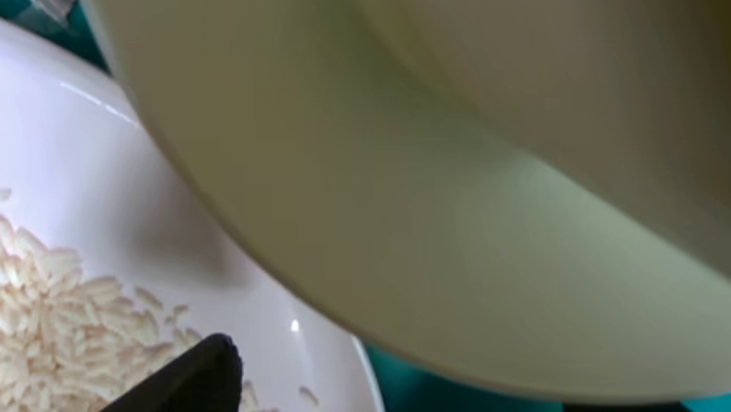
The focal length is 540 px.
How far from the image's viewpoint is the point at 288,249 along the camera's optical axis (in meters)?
0.062

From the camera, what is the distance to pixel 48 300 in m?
0.111

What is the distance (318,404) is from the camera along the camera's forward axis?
126 mm

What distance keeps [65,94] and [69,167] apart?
0.047ft

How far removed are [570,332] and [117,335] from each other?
9.1 centimetres

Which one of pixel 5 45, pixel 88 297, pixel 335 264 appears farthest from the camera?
pixel 88 297

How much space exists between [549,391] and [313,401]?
0.235 ft

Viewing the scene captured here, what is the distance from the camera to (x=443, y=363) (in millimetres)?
65

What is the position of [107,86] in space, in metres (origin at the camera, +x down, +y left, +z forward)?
(-0.021, 0.045, 0.095)

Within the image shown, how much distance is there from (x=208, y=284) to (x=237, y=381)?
2.2 centimetres

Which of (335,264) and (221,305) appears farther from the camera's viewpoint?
(221,305)

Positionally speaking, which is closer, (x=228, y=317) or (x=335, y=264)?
(x=335, y=264)

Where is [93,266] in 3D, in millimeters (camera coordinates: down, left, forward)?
(12, 54, 111)

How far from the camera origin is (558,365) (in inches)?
2.72

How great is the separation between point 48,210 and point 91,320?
0.024 m

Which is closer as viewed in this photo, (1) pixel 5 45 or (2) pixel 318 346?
(1) pixel 5 45

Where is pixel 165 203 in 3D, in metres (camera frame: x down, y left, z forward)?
(-0.001, 0.038, 0.106)

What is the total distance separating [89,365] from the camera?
116mm

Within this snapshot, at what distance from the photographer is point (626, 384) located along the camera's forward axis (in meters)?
0.069

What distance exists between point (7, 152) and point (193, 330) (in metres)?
0.049

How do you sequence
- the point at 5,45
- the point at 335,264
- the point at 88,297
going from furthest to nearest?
1. the point at 88,297
2. the point at 5,45
3. the point at 335,264

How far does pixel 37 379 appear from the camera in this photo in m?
0.115

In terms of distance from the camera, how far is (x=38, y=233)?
0.353 ft
